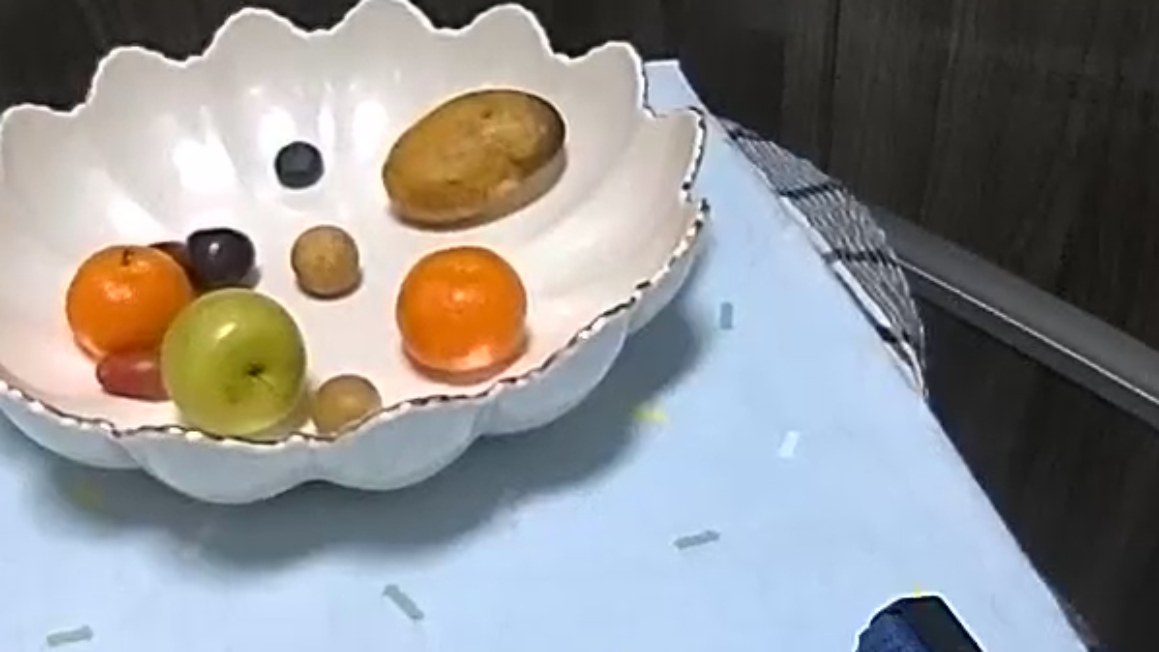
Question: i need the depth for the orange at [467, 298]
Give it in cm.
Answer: Estimated at 40 cm.

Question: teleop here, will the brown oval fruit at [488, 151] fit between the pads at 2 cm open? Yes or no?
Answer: No.

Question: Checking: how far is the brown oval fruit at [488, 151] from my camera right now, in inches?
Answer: I'd estimate 19 in.

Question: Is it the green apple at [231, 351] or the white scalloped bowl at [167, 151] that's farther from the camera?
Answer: The farther one is the white scalloped bowl.

